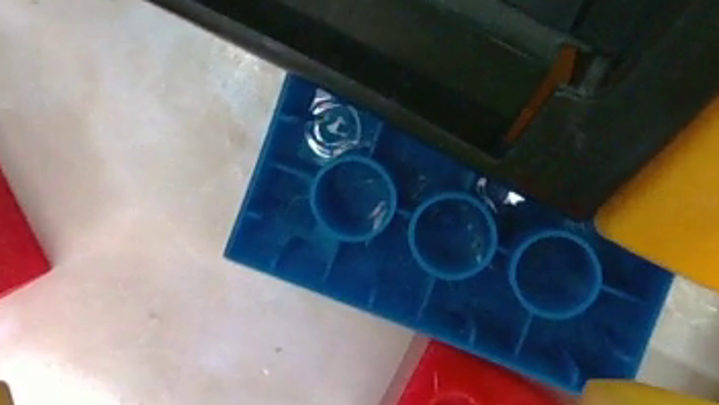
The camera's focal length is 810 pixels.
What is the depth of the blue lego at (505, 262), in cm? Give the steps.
Real size ≈ 6.4 cm
Edges: (257, 166), (655, 320)
Size in pixels = √((655 − 257)² + (320 − 166)²) = 427 px
Distance = focal length × real size ÷ size in pixels = 810 × 6.4 ÷ 427 = 12.1 cm
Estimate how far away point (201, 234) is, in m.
0.151
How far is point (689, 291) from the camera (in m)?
0.138
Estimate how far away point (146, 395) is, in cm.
15.3
